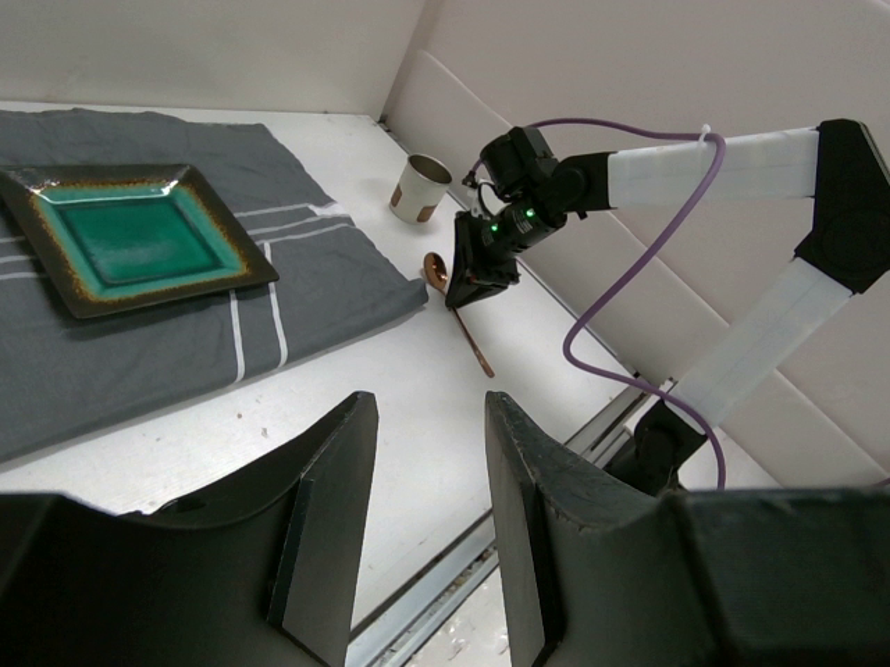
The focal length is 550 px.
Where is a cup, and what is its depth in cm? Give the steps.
Position in the image: (424, 181)
Edge pixels: (404, 220), (435, 159)
Span in the image = √((435 - 404)² + (220 - 159)²) = 68 px
Physical span ≈ 10.6 cm
Distance = focal length · physical span / span in the image = 550 · 10.6 / 68 = 85.7 cm
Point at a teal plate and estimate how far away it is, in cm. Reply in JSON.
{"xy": [128, 236], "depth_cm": 55.7}
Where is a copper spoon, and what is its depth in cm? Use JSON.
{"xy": [434, 264], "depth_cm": 76.4}
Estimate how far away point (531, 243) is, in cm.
63.0
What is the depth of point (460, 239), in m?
0.688
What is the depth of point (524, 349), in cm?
76.9
